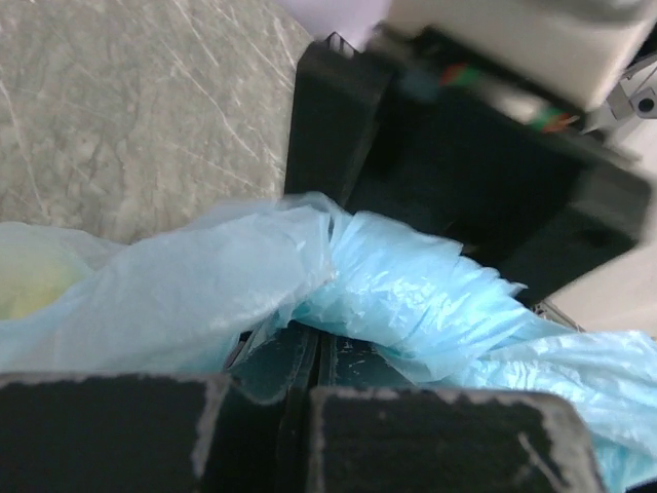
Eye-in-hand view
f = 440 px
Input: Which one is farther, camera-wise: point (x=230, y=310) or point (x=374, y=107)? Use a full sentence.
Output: Comparing point (x=374, y=107) and point (x=230, y=310), the more distant object is point (x=374, y=107).
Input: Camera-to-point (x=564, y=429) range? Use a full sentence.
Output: Judging by eye, point (x=564, y=429) is 31 mm from the camera.
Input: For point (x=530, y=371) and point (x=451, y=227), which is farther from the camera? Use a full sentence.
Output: Of the pair point (x=530, y=371) and point (x=451, y=227), the one farther out is point (x=451, y=227).
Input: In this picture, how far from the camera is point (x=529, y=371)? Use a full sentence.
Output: In this image, the depth of point (x=529, y=371) is roughly 94 mm.
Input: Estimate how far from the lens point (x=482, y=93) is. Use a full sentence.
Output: Point (x=482, y=93) is at a depth of 106 mm.
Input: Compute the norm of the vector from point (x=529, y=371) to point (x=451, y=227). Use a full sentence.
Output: The actual distance between point (x=529, y=371) and point (x=451, y=227) is close to 69 mm.
